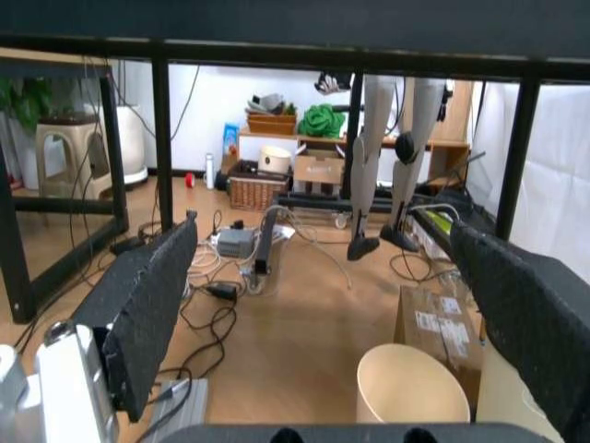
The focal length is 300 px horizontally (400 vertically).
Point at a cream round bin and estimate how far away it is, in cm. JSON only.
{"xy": [404, 387], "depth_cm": 74.8}
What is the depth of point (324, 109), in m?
2.377
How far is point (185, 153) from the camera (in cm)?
275.1
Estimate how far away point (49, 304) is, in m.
1.229
